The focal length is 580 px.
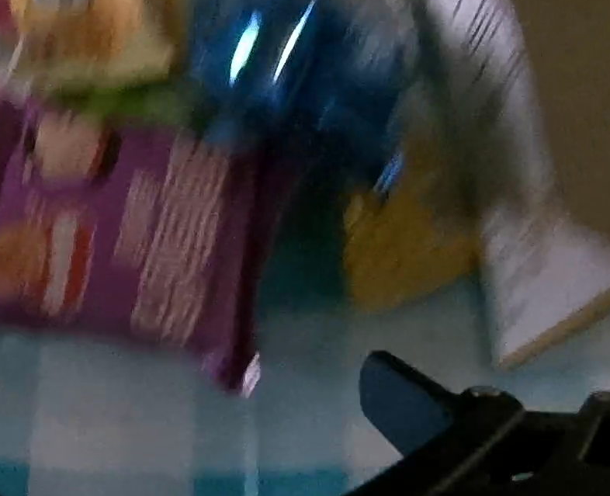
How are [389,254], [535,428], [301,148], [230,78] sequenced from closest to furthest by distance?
[535,428], [230,78], [301,148], [389,254]

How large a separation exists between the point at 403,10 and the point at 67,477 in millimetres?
240

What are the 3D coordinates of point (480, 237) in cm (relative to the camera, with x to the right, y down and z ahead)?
(7.2, -0.3, 23.0)

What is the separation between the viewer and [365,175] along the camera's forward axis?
0.585 ft

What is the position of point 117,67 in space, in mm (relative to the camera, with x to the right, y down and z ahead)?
(-72, -71, 211)

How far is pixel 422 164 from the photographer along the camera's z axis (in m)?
0.23

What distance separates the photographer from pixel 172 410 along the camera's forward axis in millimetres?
190

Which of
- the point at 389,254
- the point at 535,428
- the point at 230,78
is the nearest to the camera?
the point at 535,428

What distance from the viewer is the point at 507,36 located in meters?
0.20

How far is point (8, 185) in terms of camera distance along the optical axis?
0.18 m

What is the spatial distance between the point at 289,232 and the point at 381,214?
3.7cm

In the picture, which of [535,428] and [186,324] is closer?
[535,428]

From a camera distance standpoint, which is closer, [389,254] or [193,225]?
[193,225]

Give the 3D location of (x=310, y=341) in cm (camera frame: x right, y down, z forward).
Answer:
(0.2, 3.3, 20.8)

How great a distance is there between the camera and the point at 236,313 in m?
0.18

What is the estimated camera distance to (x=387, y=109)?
179mm

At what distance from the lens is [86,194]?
0.18m

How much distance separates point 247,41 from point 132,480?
0.15 metres

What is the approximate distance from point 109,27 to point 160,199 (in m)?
0.09

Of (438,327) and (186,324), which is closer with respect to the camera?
(186,324)

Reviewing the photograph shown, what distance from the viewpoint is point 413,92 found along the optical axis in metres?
0.27

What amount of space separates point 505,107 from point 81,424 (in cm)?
19.1
